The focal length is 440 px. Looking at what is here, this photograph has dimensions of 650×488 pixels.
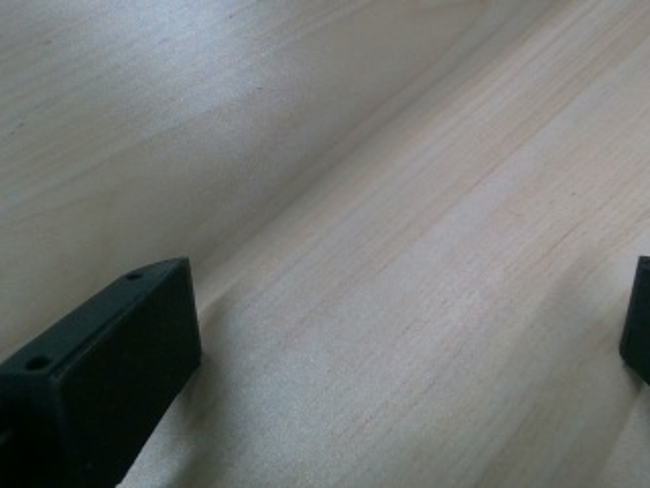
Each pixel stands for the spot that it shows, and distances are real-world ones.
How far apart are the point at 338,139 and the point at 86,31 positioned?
0.11 meters

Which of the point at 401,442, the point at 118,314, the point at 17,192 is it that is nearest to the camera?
the point at 118,314

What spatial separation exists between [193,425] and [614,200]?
13.6 cm

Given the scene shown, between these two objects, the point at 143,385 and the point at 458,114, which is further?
the point at 458,114

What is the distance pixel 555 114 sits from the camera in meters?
0.14

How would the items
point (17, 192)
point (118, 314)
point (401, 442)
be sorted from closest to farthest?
point (118, 314) < point (401, 442) < point (17, 192)

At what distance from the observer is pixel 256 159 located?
14.7 centimetres

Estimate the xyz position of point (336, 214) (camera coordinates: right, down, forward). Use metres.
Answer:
(0.004, -0.009, 0.138)

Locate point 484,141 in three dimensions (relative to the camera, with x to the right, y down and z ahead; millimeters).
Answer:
(53, -34, 141)

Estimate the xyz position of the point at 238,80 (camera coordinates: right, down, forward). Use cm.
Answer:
(-3.1, -5.9, 16.3)

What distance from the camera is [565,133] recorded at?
0.14 m

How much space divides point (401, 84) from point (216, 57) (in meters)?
0.07

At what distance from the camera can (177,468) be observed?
9.3 centimetres

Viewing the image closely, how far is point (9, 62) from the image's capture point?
172mm

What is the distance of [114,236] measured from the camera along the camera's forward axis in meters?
0.14

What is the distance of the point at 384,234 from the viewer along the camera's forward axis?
5.29 inches

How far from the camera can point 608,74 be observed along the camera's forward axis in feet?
0.50

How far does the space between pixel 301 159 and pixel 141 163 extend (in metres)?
0.05

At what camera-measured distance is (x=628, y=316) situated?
88 mm

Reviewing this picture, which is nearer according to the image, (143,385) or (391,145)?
(143,385)

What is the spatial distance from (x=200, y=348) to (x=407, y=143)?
0.09 m

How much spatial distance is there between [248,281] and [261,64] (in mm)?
85

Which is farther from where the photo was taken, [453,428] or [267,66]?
[267,66]
